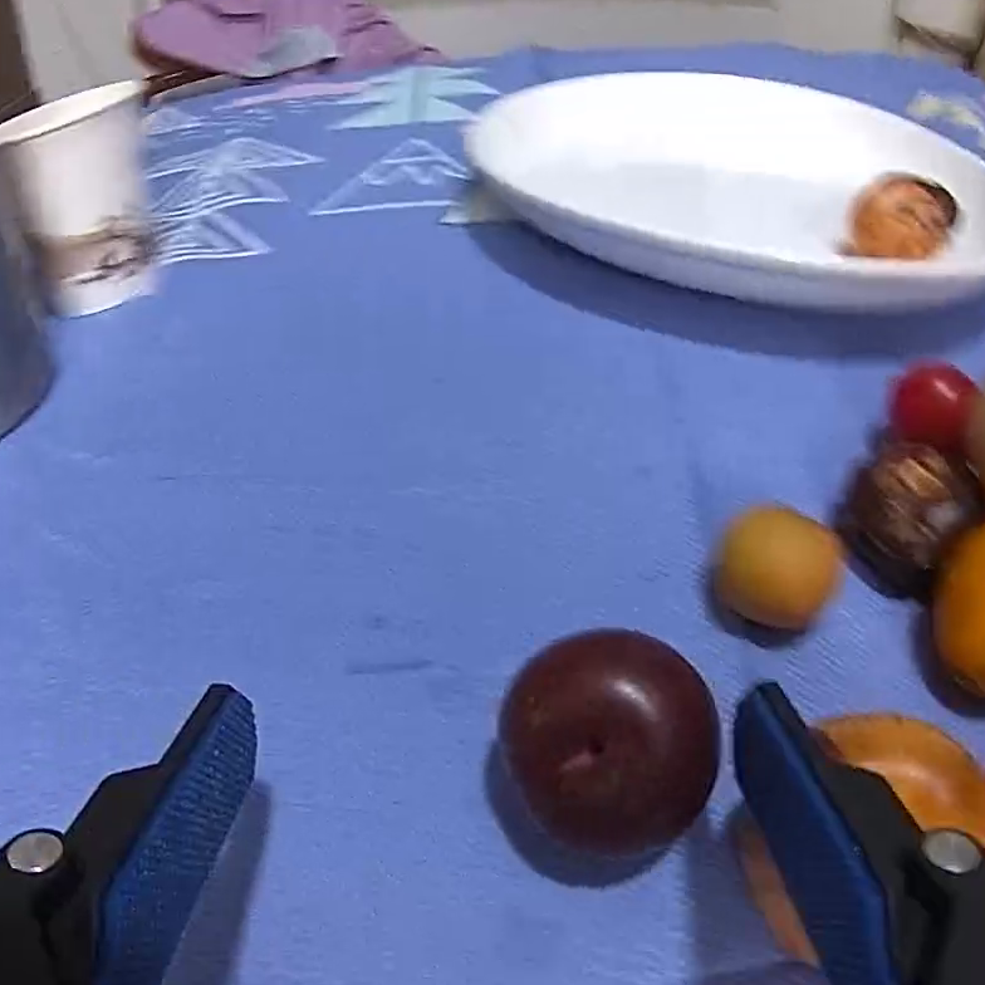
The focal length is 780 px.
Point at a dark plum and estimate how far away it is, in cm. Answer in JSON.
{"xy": [608, 741], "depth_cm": 11.1}
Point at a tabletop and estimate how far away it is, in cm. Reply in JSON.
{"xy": [279, 478], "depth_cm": 20.7}
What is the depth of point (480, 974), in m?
0.116
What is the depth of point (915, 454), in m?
0.175
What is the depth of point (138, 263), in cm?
28.5
